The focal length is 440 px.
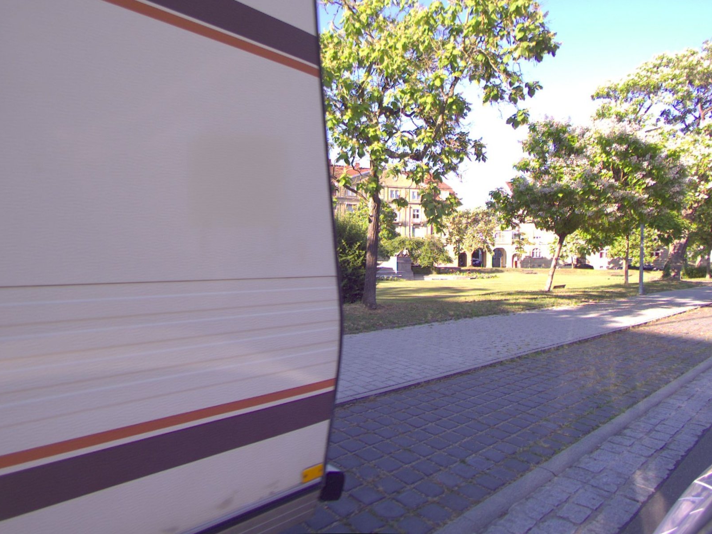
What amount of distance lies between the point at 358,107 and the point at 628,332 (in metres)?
10.1

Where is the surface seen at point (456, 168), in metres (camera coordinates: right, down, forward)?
(2.72, -2.56, 11.90)

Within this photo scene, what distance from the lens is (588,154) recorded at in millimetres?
14356

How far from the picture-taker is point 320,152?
166 cm

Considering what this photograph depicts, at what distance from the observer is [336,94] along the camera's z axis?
141 cm

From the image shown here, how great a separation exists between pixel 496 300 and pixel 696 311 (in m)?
6.20

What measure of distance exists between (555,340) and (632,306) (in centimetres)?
738

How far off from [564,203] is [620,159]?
2.35m

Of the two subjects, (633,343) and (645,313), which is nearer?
(633,343)

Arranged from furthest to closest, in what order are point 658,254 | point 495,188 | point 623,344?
point 658,254 > point 495,188 > point 623,344

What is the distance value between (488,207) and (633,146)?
5245 millimetres

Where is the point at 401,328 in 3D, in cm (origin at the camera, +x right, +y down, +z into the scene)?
(90, 115, 863)

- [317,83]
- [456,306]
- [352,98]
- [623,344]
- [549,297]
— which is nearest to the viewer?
[317,83]

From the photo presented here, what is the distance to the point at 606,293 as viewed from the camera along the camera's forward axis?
55.9 ft

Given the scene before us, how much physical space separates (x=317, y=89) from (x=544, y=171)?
17.0m

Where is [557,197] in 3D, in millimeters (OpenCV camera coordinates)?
(7245, -2396, 15813)

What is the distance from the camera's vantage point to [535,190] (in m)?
14.3

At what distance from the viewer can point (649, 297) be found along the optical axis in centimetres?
1661

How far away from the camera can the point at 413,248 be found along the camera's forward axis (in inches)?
2787

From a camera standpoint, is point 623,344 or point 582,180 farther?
point 582,180

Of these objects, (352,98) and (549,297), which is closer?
(352,98)

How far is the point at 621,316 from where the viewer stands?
37.8 feet

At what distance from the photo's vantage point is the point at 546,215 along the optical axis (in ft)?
48.2
